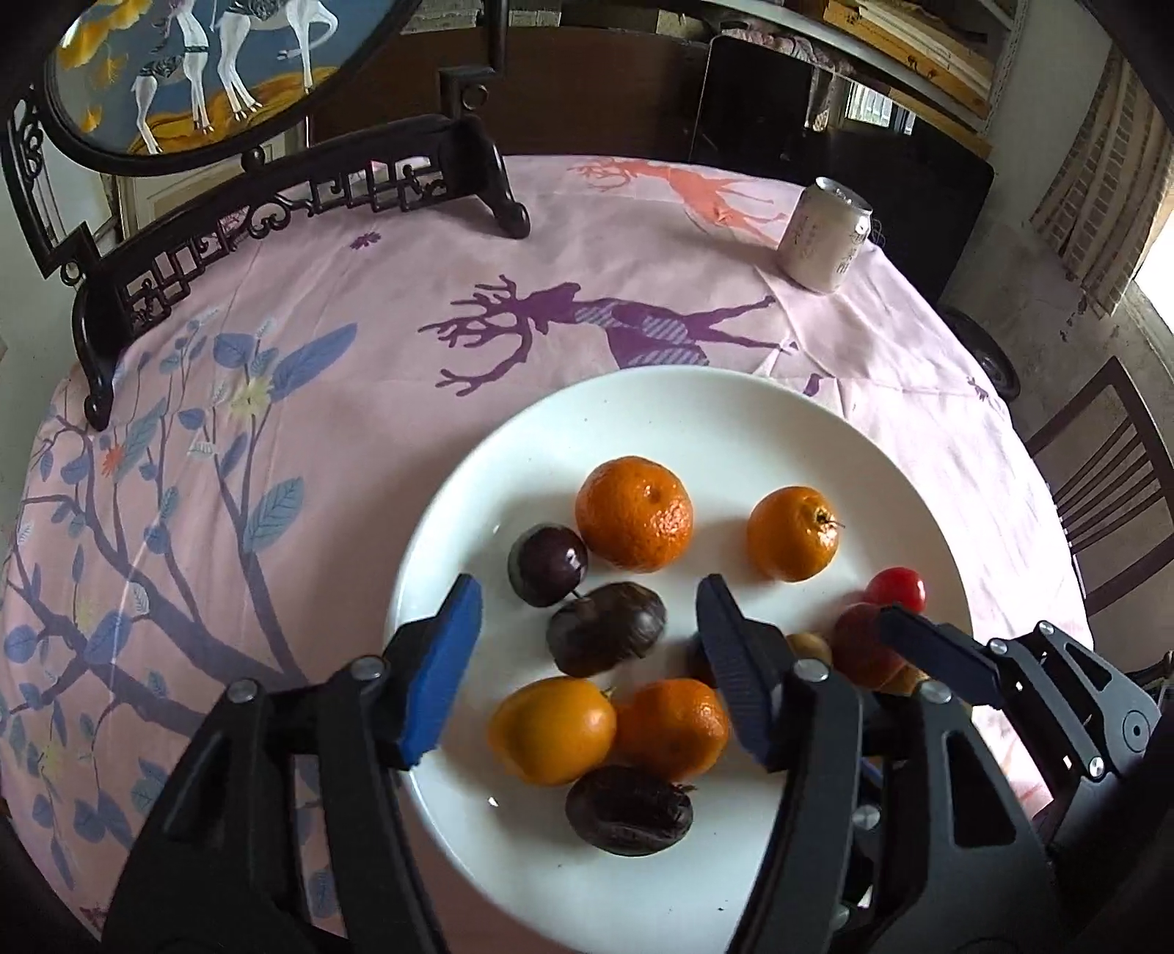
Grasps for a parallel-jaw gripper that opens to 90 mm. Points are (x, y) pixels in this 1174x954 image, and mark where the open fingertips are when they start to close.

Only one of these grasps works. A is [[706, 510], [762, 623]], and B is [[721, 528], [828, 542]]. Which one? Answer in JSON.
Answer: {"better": "B", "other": "slips"}

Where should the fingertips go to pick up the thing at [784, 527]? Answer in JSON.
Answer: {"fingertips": [[737, 495], [819, 600]]}

